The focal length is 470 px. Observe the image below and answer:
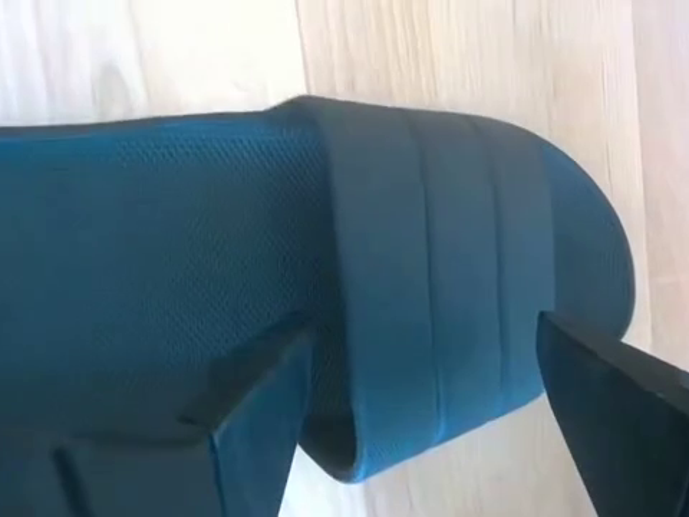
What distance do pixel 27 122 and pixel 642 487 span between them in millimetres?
166

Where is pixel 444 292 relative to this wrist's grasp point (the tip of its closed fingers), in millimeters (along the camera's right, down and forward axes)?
(6, -9, 17)

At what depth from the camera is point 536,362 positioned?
0.136m

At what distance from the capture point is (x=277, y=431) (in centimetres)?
8.0

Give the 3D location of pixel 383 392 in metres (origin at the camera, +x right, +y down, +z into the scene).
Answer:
(0.010, 0.034, 0.120)

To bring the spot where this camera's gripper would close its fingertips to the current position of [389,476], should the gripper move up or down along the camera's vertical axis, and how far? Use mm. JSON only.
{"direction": "down", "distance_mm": 62}

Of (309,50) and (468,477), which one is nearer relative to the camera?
(309,50)

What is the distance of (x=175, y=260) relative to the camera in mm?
128

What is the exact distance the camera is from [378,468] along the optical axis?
0.122 m

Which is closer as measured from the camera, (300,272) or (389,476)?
(300,272)

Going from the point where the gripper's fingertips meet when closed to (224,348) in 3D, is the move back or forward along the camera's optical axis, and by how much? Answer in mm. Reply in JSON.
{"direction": "forward", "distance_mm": 22}

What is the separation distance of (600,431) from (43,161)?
0.139 metres

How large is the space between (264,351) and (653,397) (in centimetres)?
6.2

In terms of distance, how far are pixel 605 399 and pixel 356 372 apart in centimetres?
5.9

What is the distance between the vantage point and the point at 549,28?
17.1 cm

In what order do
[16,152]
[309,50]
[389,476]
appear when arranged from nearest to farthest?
[16,152], [309,50], [389,476]

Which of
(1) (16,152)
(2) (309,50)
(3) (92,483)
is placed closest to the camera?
(3) (92,483)

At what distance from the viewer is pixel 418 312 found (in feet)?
0.402

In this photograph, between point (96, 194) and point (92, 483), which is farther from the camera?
point (96, 194)

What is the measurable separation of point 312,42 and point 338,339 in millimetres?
96

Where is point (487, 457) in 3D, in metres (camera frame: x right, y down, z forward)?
(0.057, 0.079, 0.181)

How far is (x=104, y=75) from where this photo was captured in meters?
0.140

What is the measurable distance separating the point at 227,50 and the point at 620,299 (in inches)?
6.31

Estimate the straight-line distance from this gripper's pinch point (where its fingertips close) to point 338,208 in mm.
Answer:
39

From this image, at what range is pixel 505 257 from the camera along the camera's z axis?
131 mm

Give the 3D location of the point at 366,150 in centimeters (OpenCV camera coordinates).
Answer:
(0.6, -2.8, 11.9)

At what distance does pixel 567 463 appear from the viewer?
0.191 meters
